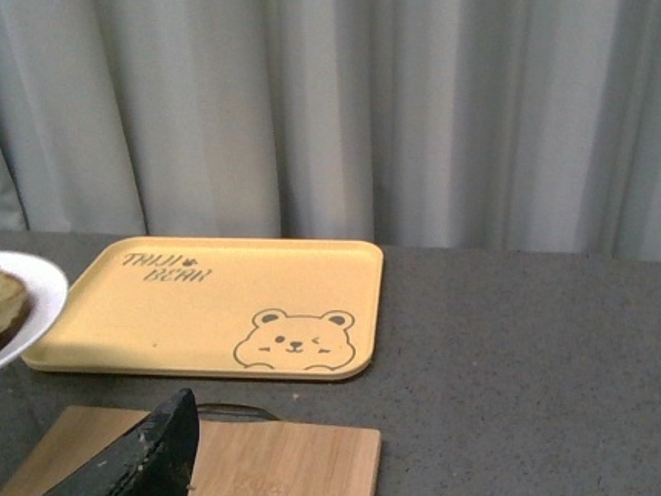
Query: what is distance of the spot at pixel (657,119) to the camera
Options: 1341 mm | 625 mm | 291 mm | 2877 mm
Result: 625 mm
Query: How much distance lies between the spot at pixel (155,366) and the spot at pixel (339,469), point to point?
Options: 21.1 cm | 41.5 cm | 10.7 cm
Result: 21.1 cm
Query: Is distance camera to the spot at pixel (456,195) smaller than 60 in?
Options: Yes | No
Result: Yes
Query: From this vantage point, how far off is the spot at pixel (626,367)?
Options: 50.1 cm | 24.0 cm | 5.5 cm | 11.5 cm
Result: 50.1 cm
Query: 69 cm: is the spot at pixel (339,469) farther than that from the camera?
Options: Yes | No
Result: No
